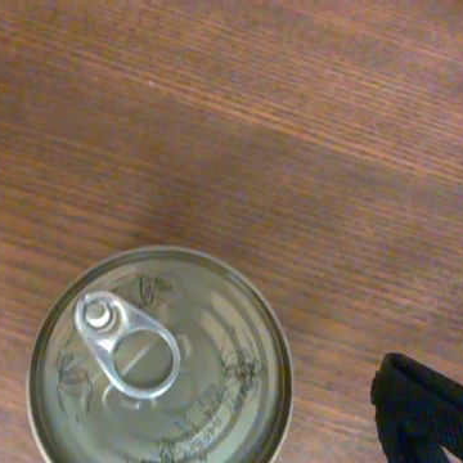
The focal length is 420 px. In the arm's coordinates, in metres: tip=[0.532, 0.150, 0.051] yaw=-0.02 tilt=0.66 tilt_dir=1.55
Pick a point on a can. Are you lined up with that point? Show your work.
Can: pixel (160, 377)
Going straight down, the gripper lands at: (167, 366)
Error right in the image: about -0.002 m
Error up in the image: about -0.003 m
Image right, in the arm's axes = (cos(yaw), sin(yaw)) = (cos(-0.02), sin(-0.02)) = (1.000, -0.020)
Image up, in the arm's axes = (-sin(yaw), cos(yaw)) = (0.020, 1.000)
Move = error right * image right + error up * image up = -0.002 * (1.000, -0.020) + (-0.003) * (0.020, 1.000) = (-0.002, -0.003) m
Goal = tip + move = (0.532, 0.150) + (-0.002, -0.003) = (0.530, 0.147) m
Distance to move = sqrt((-0.002)^2 + (-0.003)^2) = 0.004 m
Lined up (within 0.02 m)? 0.004 < 0.02, so yes
